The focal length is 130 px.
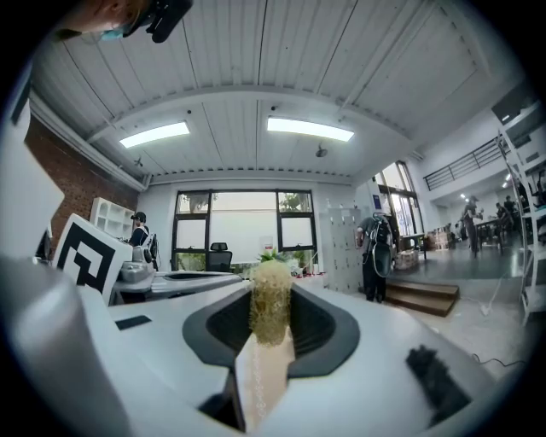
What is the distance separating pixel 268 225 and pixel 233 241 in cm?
92.9

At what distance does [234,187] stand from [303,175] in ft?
5.82

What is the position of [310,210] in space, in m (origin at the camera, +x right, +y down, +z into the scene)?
(0.940, -0.258, 3.391)

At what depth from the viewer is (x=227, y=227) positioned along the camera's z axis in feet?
9.83

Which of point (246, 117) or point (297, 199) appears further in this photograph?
point (297, 199)

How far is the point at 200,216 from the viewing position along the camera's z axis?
294.4cm

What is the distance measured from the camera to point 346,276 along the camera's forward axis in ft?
7.89

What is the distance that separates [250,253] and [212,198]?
1.70m

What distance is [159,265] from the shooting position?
227.8 centimetres

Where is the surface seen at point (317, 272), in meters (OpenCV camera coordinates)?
(0.985, 1.222, 2.779)

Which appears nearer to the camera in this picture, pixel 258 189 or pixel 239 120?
pixel 239 120

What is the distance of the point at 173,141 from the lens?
5.668ft

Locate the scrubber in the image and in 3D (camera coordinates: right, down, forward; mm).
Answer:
[270, 309], at (-4, 68, 86)

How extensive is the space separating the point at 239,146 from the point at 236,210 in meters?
1.51

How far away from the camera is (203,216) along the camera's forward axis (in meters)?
2.96

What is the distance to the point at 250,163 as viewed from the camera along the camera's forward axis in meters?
2.72

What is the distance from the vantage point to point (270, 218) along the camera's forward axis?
319.7cm
